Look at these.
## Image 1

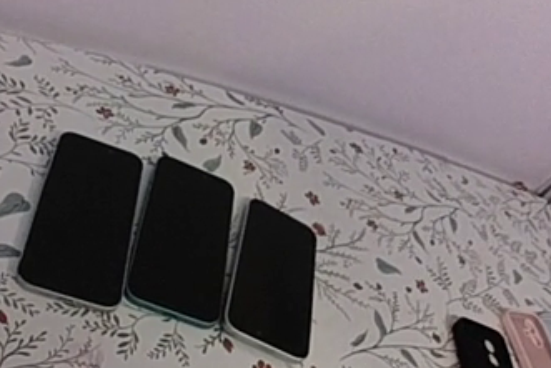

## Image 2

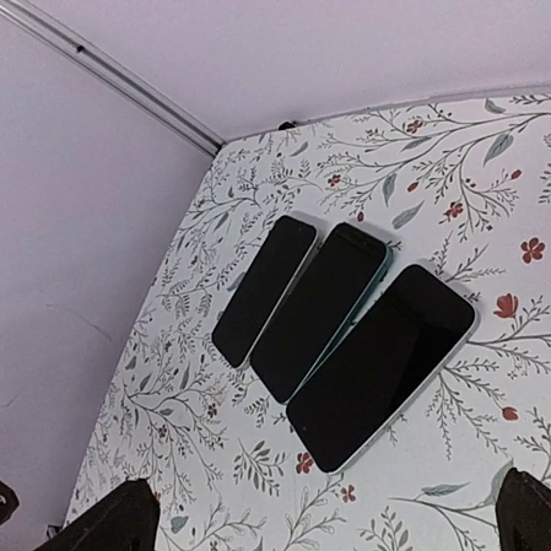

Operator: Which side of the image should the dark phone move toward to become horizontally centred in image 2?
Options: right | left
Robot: left
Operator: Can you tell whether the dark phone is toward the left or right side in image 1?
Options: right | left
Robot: left
